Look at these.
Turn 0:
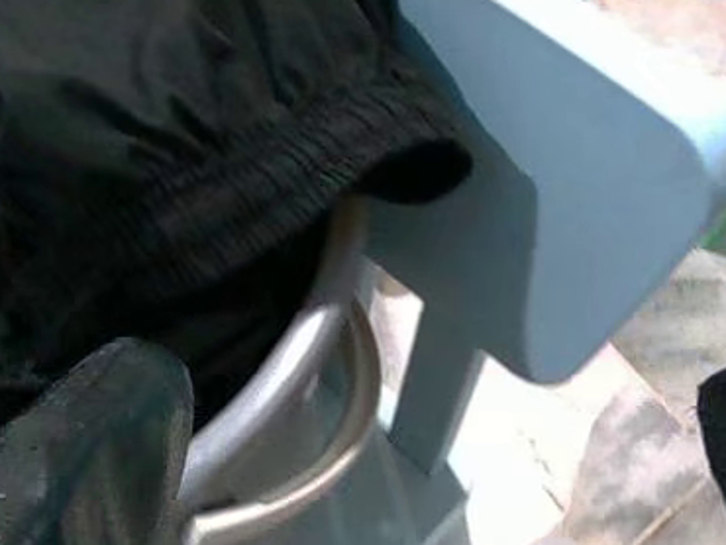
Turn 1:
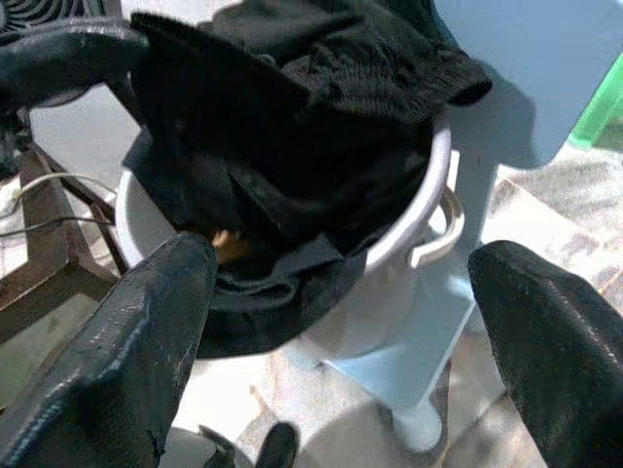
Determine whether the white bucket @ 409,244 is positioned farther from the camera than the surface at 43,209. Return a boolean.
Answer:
false
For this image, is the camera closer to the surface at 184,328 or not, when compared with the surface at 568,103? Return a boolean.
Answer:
true
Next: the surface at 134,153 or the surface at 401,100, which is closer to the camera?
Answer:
the surface at 401,100
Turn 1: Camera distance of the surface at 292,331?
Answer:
about 10 inches
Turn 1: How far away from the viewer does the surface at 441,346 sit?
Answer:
about 21 inches
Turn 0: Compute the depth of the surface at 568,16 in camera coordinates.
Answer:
about 11 inches
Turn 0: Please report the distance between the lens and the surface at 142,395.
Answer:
about 3 inches
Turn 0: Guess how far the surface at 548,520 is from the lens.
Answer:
about 32 inches
